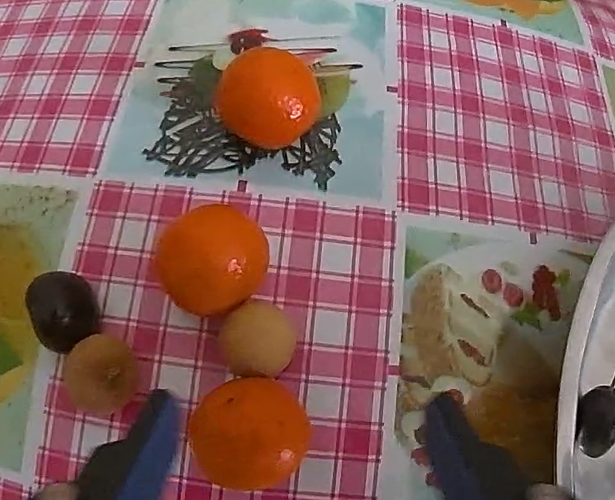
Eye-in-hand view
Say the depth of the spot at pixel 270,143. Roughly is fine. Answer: It's 18 centimeters away.
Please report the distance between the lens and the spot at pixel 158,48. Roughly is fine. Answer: That's 21 centimeters.
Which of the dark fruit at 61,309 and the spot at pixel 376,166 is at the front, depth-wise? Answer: I'd say the dark fruit at 61,309.
